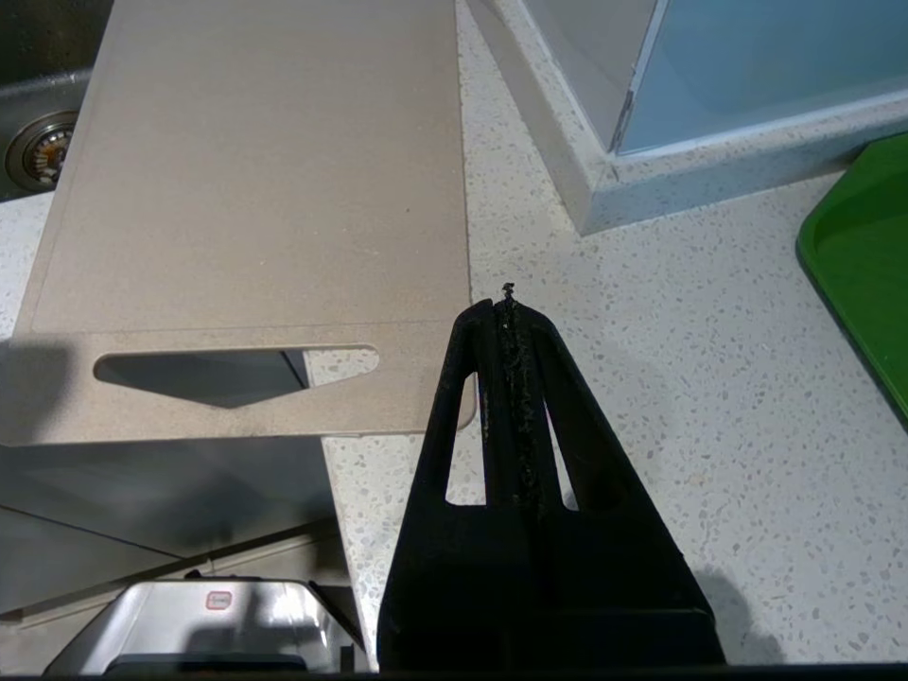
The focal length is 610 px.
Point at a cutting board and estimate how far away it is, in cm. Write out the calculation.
Location: (253, 188)
Opposite edges: (45, 223), (466, 223)
Apparent size = 466 - 45 = 421 px
Physical size ~ 26.4 cm
Distance from the camera = focal length * physical size / apparent size = 610 * 26.4 / 421 = 38.3 cm
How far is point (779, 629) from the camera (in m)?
0.277
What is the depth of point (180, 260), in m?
0.365
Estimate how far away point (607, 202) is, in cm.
34.8
